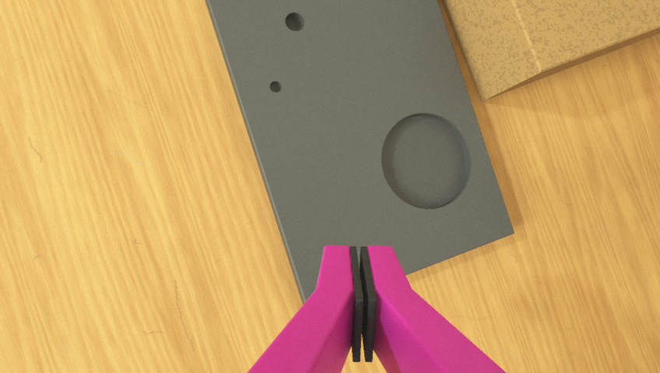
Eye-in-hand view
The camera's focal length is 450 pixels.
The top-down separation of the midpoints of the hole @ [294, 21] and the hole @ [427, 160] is 8.6 cm.
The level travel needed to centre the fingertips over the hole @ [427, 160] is 7.0 cm.
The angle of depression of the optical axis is 76°.
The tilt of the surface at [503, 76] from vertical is 0°.
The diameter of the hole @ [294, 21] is 0.9 cm.
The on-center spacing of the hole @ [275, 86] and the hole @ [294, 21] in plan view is 3.1 cm.
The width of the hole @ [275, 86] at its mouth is 0.5 cm.
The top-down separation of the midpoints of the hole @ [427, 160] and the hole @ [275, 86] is 7.6 cm.
